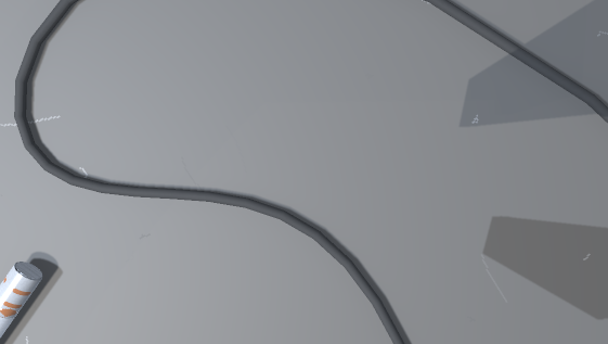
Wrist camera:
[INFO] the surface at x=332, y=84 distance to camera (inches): 8.0
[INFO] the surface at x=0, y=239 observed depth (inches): 8.5
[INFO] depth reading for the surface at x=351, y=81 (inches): 8.0
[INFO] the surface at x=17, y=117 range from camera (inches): 8.2
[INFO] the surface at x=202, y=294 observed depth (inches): 8.4
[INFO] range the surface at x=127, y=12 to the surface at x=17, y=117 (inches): 2.1
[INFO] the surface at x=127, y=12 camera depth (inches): 8.1
